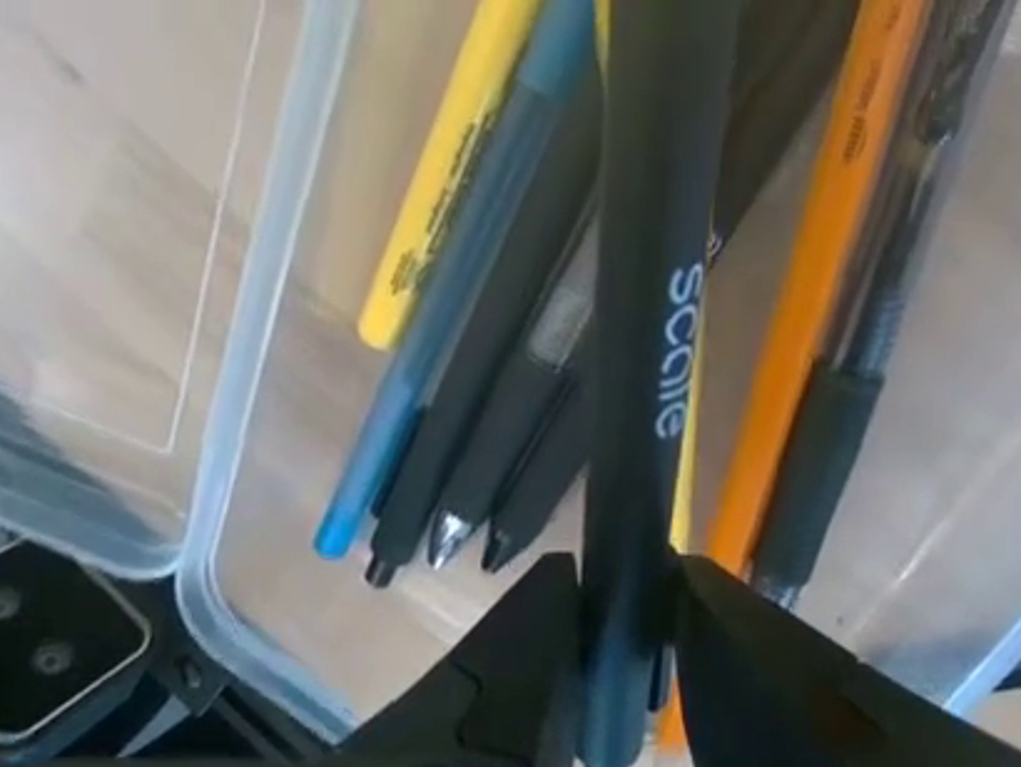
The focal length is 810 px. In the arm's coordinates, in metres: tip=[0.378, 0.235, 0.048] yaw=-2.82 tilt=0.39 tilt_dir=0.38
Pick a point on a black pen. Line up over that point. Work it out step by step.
Black pen: at (847, 372)
Spot straight below the gripper: (630, 584)
Error right in the picture: about 0.023 m
Error up in the picture: about 0.025 m
Picture right, in the arm's axes = (cos(yaw), sin(yaw)) = (cos(-2.82), sin(-2.82)) = (-0.949, -0.316)
Picture up, in the arm's axes = (-sin(yaw), cos(yaw)) = (0.316, -0.949)
Move = error right * picture right + error up * picture up = 0.023 * (-0.949, -0.316) + 0.025 * (0.316, -0.949) = (-0.014, -0.031) m
New position = tip + move = (0.378, 0.235) + (-0.014, -0.031) = (0.364, 0.204) m
Distance to move = sqrt((-0.014)^2 + (-0.031)^2) = 0.034 m
Lined up before the move (within 0.02 m)? 0.034 >= 0.02, so no
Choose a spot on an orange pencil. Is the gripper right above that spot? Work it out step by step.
Orange pencil: at (778, 382)
Spot straight below the gripper: (630, 584)
Error right in the picture: about 0.014 m
Error up in the picture: about 0.023 m
Picture right, in the arm's axes = (cos(yaw), sin(yaw)) = (cos(-2.82), sin(-2.82)) = (-0.949, -0.316)
Picture up, in the arm's axes = (-sin(yaw), cos(yaw)) = (0.316, -0.949)
Move = error right * picture right + error up * picture up = 0.014 * (-0.949, -0.316) + 0.023 * (0.316, -0.949) = (-0.006, -0.026) m
New position = tip + move = (0.378, 0.235) + (-0.006, -0.026) = (0.372, 0.209) m
Distance to move = sqrt((-0.006)^2 + (-0.026)^2) = 0.027 m
Lined up (within 0.02 m)? 0.027 >= 0.02, so no
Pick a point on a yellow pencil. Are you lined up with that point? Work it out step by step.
Yellow pencil: at (471, 78)
Spot straight below the gripper: (630, 584)
Error right in the picture: about -0.040 m
Error up in the picture: about 0.065 m
Picture right, in the arm's axes = (cos(yaw), sin(yaw)) = (cos(-2.82), sin(-2.82)) = (-0.949, -0.316)
Picture up, in the arm's axes = (-sin(yaw), cos(yaw)) = (0.316, -0.949)
Move = error right * picture right + error up * picture up = -0.040 * (-0.949, -0.316) + 0.065 * (0.316, -0.949) = (0.058, -0.049) m
New position = tip + move = (0.378, 0.235) + (0.058, -0.049) = (0.436, 0.186) m
Distance to move = sqrt(0.058^2 + (-0.049)^2) = 0.076 m
Lined up (within 0.02 m)? 0.076 >= 0.02, so no
